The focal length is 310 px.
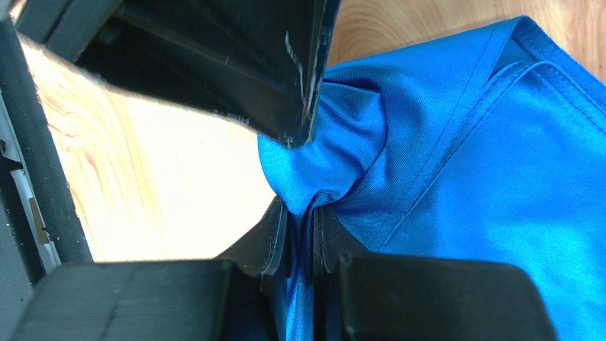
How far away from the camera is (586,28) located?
134 millimetres

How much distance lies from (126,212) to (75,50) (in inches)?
4.90

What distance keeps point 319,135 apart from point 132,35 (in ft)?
0.26

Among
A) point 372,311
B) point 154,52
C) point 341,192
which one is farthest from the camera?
point 341,192

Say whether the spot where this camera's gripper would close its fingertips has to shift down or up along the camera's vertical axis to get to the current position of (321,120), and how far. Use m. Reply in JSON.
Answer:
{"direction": "up", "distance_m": 0.038}

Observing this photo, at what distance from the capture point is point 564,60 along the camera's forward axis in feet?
0.44

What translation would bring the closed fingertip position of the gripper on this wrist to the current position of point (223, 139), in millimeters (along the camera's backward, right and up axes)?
(-5, -38, 32)

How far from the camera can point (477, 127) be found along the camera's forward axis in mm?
145

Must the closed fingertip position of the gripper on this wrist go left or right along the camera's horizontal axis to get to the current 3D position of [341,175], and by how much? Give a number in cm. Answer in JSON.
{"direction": "right", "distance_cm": 1.9}

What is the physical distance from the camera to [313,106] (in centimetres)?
10.0

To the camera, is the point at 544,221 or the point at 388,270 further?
the point at 544,221

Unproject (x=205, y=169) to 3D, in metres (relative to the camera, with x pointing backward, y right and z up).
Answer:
(-0.157, -0.048, 0.000)

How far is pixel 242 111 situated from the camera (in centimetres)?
9.9

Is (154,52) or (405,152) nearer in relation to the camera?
(154,52)

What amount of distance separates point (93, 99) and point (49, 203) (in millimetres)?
81

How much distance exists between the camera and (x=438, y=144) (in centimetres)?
13.7

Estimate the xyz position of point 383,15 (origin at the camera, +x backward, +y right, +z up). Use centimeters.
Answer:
(-14.0, 3.9, 7.1)

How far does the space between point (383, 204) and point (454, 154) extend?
42mm

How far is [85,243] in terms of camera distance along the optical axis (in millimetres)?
189

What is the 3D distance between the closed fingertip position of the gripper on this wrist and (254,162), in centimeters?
3.0

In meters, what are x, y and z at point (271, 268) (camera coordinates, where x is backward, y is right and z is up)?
(-0.067, -0.006, -0.022)

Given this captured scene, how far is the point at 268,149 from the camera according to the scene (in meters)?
0.13

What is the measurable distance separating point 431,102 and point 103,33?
12.0 cm

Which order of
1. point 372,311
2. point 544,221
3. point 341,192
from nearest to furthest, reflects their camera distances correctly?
point 372,311 < point 341,192 < point 544,221

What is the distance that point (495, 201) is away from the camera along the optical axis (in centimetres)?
15.0

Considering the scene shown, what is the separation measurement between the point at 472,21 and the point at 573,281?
0.14m
